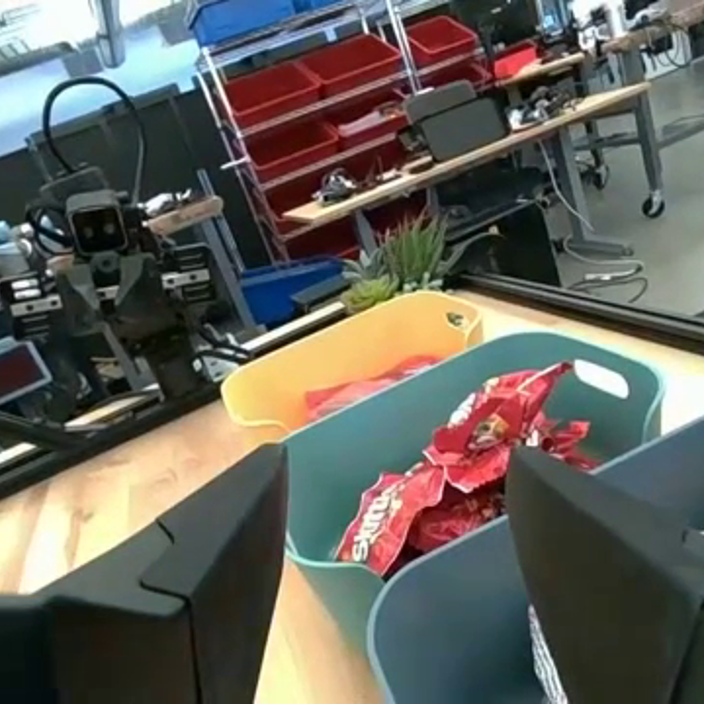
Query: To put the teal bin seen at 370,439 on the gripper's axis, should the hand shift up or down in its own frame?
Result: down
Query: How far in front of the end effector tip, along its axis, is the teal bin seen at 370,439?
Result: 10.5 in
